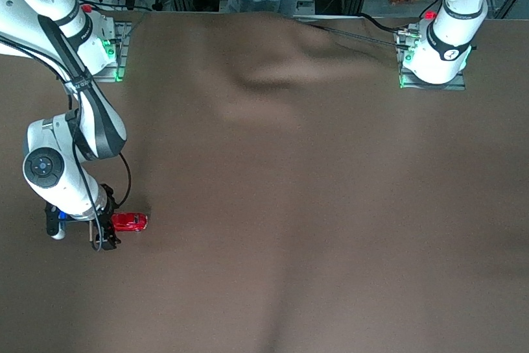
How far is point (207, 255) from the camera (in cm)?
108.1
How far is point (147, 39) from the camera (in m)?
1.30
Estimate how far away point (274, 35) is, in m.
1.28
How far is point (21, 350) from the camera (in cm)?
100.6
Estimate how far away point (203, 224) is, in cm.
110.8
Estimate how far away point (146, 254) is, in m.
1.09
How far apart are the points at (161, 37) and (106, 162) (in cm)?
44.6
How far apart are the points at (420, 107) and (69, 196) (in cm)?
97.0
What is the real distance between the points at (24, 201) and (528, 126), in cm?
141.1
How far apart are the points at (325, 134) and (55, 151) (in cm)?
73.0
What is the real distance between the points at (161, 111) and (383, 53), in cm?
68.6
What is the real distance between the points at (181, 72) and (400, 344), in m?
0.97
